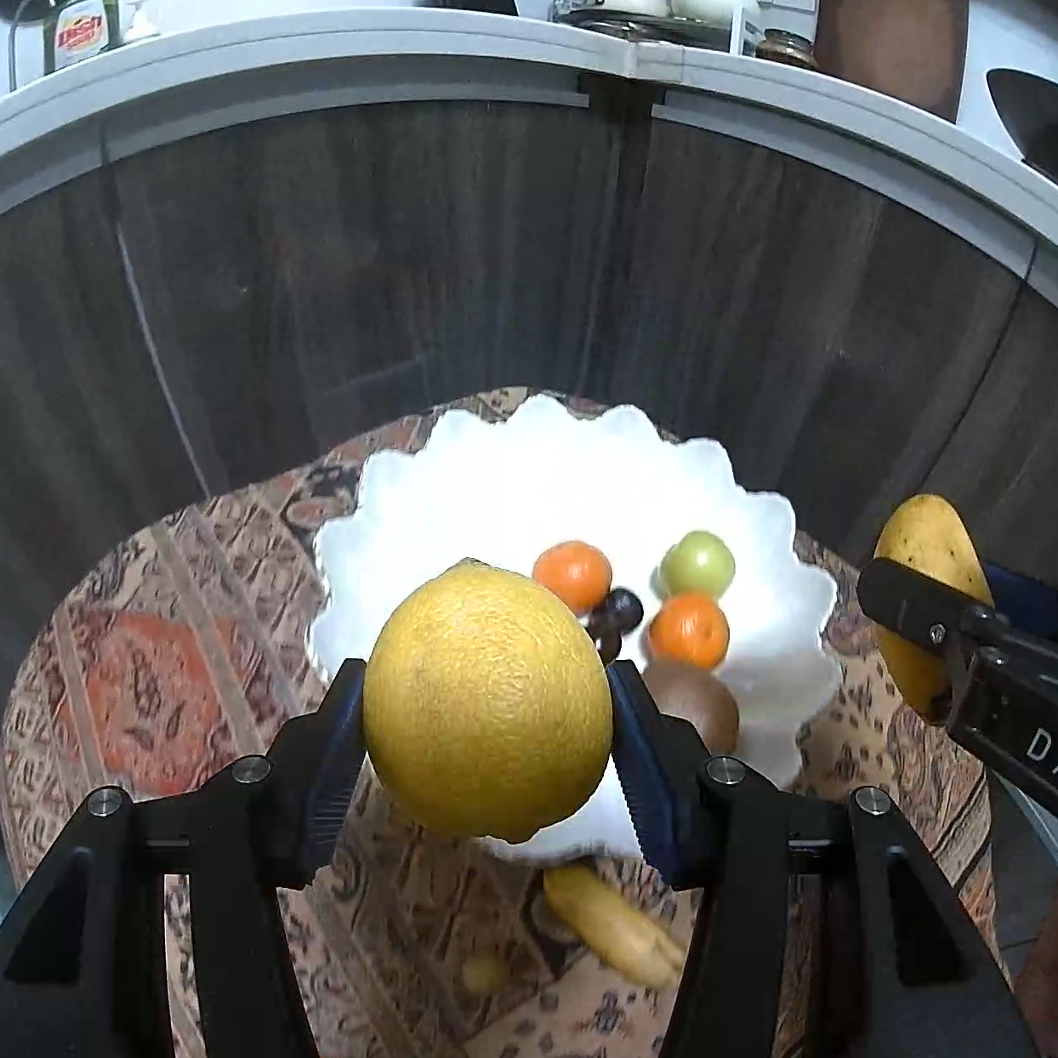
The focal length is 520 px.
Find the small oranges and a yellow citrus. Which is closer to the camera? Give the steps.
Small oranges: at (573, 571), depth: about 28.7 cm
Yellow citrus: at (484, 699), depth: about 8.7 cm
Depths: 8.7 < 28.7
Answer: yellow citrus
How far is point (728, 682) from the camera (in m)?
0.27
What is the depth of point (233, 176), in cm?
25.6
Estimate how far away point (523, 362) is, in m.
0.54
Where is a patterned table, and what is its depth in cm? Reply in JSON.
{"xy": [170, 690], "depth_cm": 26.4}
